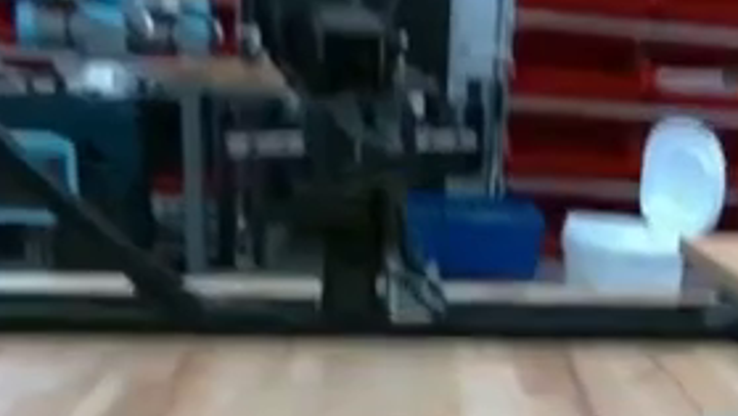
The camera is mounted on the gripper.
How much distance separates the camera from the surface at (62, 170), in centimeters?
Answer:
226.8 cm
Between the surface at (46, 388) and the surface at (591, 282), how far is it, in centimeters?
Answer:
190.9 cm
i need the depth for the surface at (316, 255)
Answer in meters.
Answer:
0.777 m
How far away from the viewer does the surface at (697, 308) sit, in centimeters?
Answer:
77.8 cm
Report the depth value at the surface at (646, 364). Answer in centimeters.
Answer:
68.2 cm
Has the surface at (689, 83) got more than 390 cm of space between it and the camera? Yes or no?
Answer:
no
